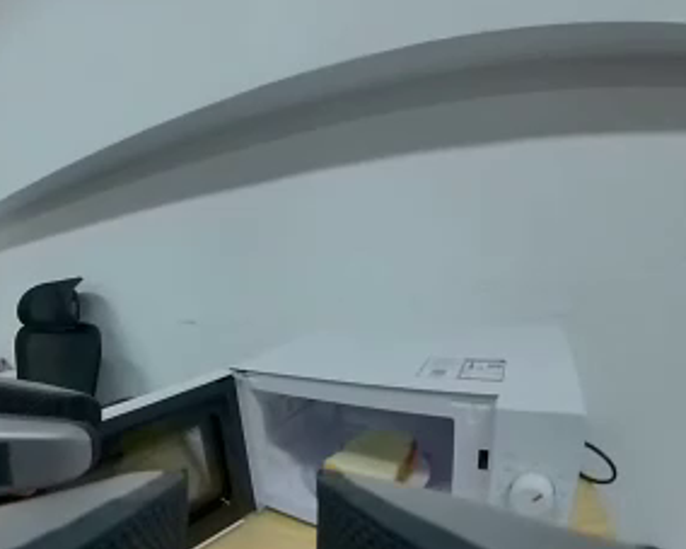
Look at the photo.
(1) Tell me the distance from the viewpoint to point (469, 354). Report lengths in centimetres.
Solution: 47.4 cm
(2) Give me the depth of point (95, 25). Report lengths in centimetres.
Solution: 80.0 cm
(3) Give the depth of point (92, 308) relative to the camera. Report lengths in centimetres.
Solution: 107.6 cm
